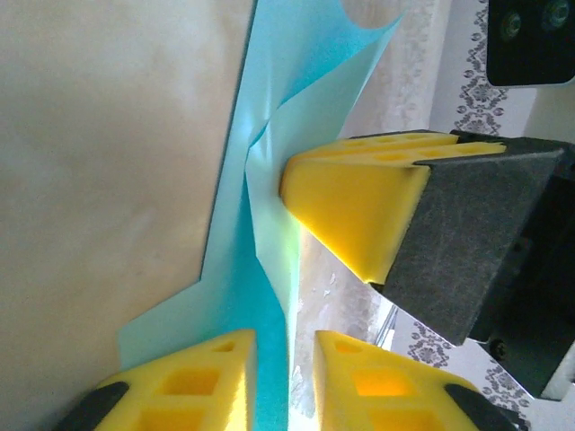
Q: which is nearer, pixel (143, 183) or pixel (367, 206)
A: pixel (143, 183)
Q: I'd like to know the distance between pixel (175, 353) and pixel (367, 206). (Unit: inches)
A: 2.3
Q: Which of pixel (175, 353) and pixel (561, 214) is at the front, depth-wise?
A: pixel (175, 353)
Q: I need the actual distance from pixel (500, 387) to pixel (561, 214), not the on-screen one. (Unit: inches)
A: 25.2
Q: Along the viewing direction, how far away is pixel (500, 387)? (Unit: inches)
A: 23.3
